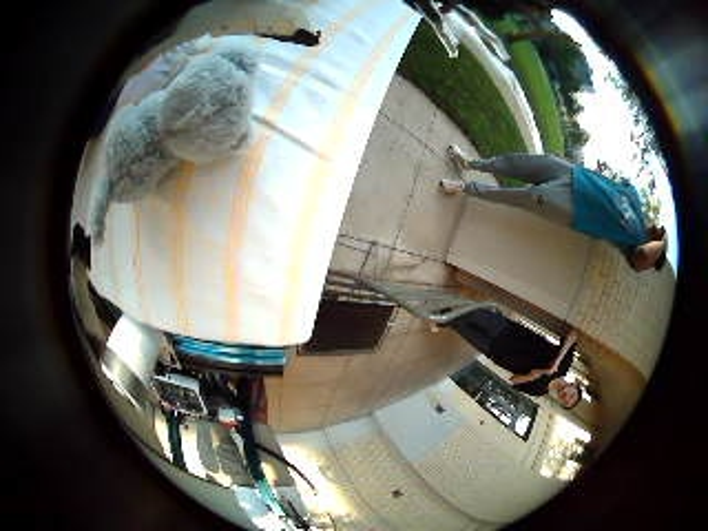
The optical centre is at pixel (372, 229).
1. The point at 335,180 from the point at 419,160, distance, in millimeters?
about 1152 mm
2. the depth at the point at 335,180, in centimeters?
about 15.9 cm
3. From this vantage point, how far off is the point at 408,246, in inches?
about 49.4 in
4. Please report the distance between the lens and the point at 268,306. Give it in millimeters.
about 158 mm
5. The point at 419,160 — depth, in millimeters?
about 1096 mm
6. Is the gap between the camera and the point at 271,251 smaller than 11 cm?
no
